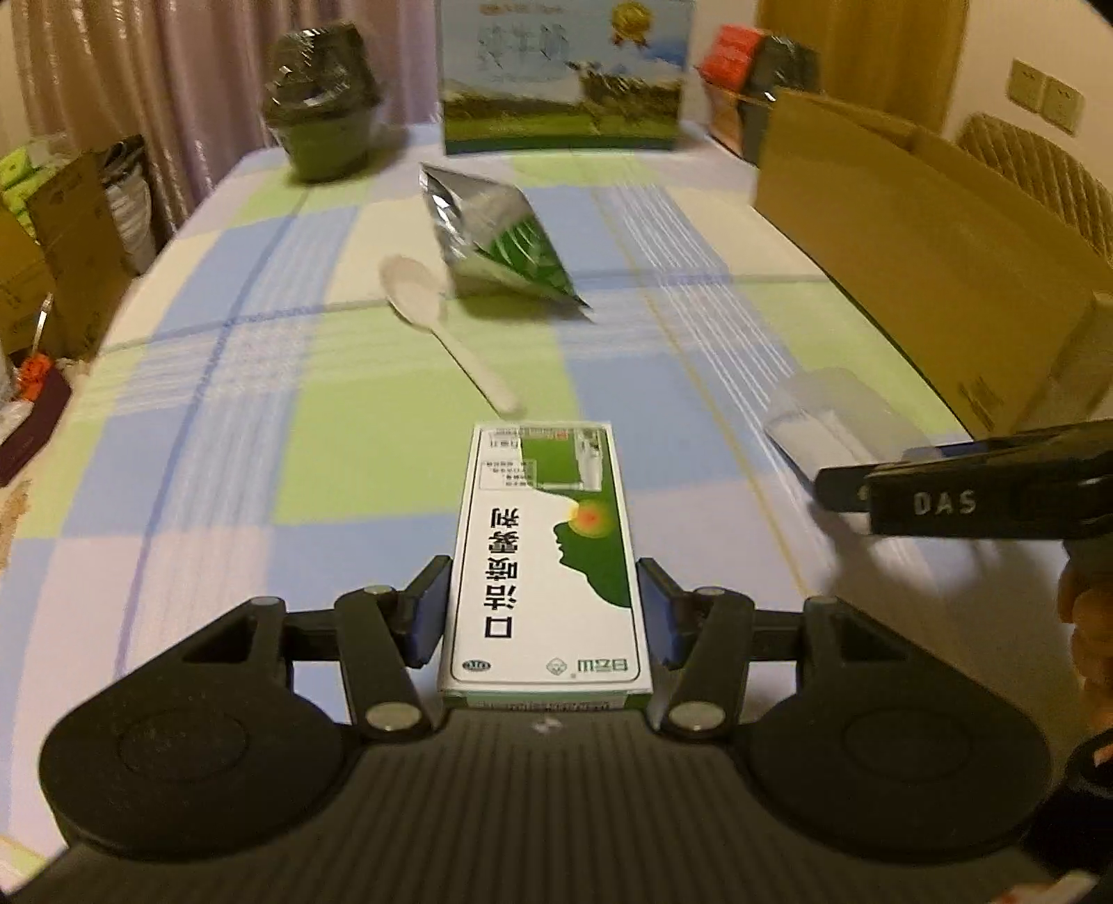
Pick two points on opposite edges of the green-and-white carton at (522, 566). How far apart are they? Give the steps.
True size ≈ 4.8 cm
Edges: (454, 567), (634, 566)
Size in pixels = √((634 − 454)² + (567 − 566)²) = 180 px
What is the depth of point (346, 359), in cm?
28.3
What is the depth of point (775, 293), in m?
0.344
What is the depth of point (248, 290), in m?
0.332
